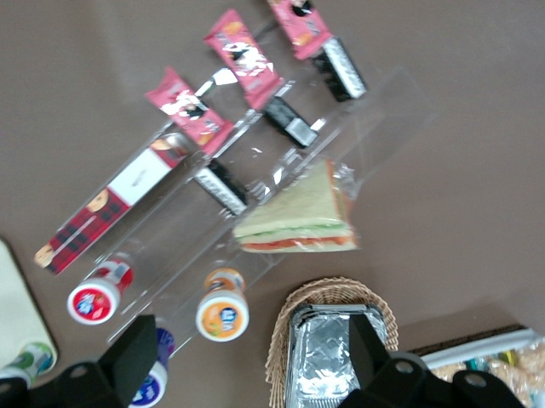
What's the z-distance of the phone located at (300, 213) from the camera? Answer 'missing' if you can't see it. missing
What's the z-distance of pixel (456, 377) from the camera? 9.1 centimeters
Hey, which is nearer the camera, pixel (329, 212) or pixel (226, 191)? pixel (329, 212)
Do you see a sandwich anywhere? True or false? true
